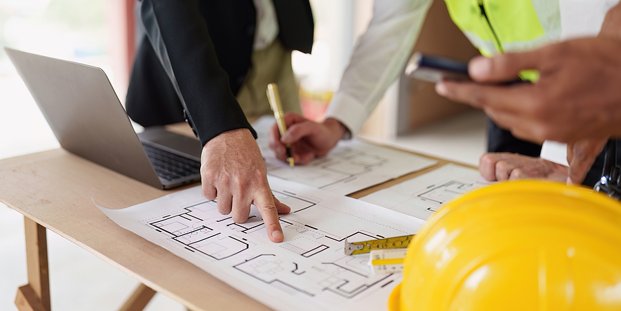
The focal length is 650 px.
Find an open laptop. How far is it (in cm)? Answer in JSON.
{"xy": [105, 122], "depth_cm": 101.5}
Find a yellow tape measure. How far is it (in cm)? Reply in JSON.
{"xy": [377, 244], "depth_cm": 84.2}
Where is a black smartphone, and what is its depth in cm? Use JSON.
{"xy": [435, 68], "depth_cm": 70.4}
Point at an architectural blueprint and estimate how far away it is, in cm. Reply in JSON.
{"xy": [342, 164], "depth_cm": 119.5}
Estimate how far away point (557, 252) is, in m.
0.643
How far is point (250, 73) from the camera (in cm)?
148.4
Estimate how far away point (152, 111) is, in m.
1.454
